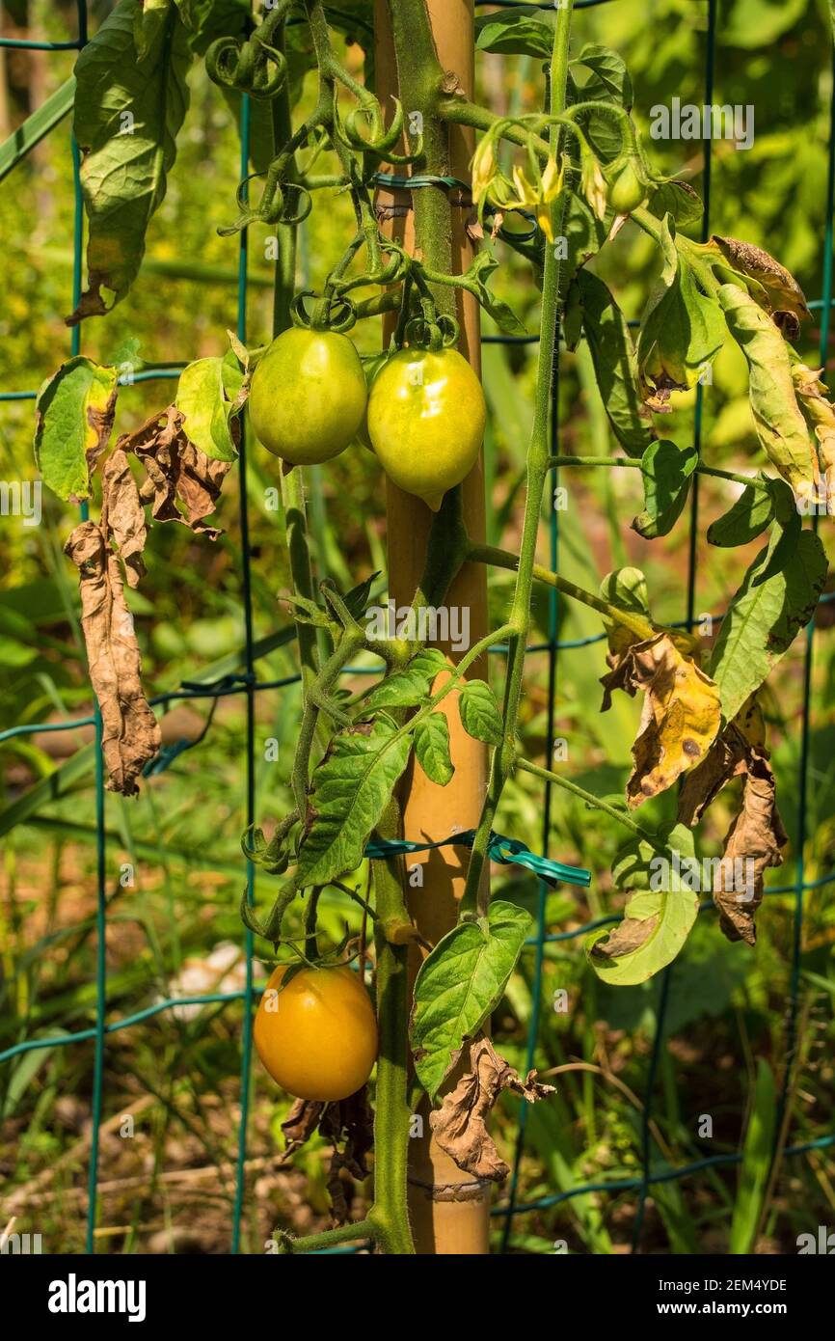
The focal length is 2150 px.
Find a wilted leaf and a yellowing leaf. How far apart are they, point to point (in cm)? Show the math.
Wilted leaf: pixel (113, 661), depth ≈ 82.0 cm
Yellowing leaf: pixel (772, 392), depth ≈ 78.7 cm
Offset in the image plane ≈ 26.4 cm
Depth offset = 82.0 − 78.7 = 3.3 cm
Distance = √(offset in the image plane² + depth offset²) = √(26.4² + 3.3²) = 26.6 cm
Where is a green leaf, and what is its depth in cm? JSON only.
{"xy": [755, 1163], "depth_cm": 107.5}
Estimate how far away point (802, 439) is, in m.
0.78
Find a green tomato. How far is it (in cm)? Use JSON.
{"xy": [426, 422], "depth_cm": 77.0}
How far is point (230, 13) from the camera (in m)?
0.90
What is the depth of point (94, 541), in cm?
82.2
